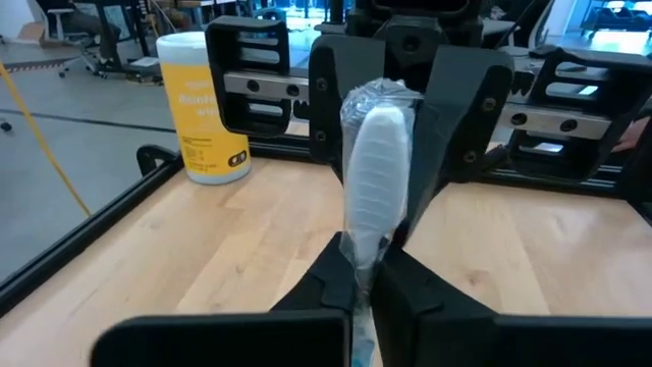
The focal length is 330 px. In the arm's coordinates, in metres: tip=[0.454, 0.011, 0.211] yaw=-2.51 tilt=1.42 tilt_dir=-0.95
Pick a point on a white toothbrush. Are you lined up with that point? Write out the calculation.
White toothbrush: pixel (379, 161)
Going straight down, the gripper lands at: (359, 244)
Error right in the image ~ 0.001 m
Error up in the image ~ -0.016 m (measured in the arm's xy plane; from this camera angle, the point appears above the landing spot)
Image right, in the arm's axes = (cos(yaw), sin(yaw)) = (cos(-2.51), sin(-2.51)) = (-0.807, -0.590)
Image up, in the arm's axes = (-sin(yaw), cos(yaw)) = (0.590, -0.807)
Move = error right * image right + error up * image up = 0.001 * (-0.807, -0.590) + (-0.016) * (0.590, -0.807) = (-0.010, 0.012) m
Goal = tip + move = (0.454, 0.011) + (-0.010, 0.012) = (0.444, 0.023) m
Distance to move = sqrt((-0.010)**2 + 0.012**2) = 0.016 m
Lined up (within 0.02 m)? 0.016 < 0.02, so yes
